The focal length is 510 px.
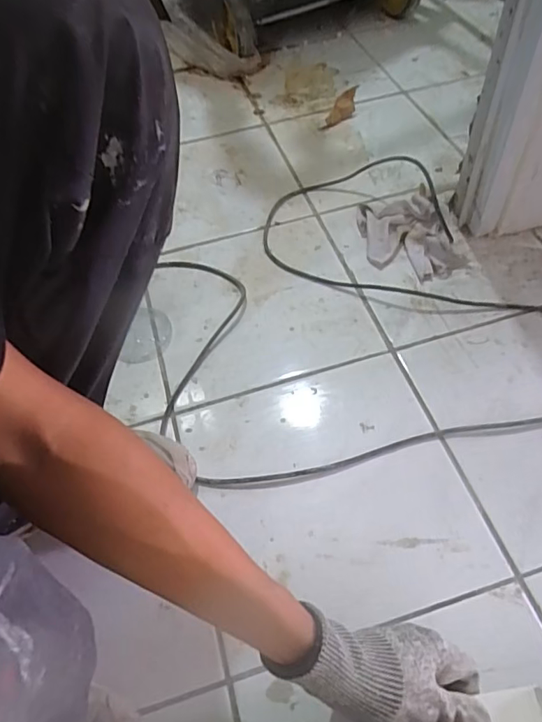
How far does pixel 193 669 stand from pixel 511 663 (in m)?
0.30

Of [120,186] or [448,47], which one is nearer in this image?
[120,186]

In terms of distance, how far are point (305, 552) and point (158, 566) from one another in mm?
236

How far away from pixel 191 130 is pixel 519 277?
2.328 feet

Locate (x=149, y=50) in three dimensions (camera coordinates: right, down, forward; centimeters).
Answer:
(-6.3, -16.0, 26.2)

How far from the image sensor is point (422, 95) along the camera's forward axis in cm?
108.0

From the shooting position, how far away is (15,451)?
0.30 meters

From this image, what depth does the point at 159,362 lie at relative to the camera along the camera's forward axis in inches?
27.17

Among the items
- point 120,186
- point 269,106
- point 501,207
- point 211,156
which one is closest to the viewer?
point 120,186

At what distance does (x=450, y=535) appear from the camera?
53.8 cm

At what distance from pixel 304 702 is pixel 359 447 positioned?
0.854 ft

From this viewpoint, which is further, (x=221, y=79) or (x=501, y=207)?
(x=221, y=79)

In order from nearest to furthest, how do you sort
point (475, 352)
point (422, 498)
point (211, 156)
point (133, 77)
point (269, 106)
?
1. point (133, 77)
2. point (422, 498)
3. point (475, 352)
4. point (211, 156)
5. point (269, 106)

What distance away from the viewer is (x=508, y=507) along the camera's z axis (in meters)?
0.55

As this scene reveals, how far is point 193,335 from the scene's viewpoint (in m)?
0.71

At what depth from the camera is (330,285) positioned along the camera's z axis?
75.0cm

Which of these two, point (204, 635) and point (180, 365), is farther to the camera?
point (180, 365)

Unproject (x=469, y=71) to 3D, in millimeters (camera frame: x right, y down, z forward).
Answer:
(436, -636, 1113)

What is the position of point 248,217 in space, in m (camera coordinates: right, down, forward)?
(-0.038, -0.241, 0.850)

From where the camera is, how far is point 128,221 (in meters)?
0.29

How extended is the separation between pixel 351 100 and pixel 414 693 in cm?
100.9

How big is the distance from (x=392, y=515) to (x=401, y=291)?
318mm

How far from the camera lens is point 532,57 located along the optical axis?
2.013 feet
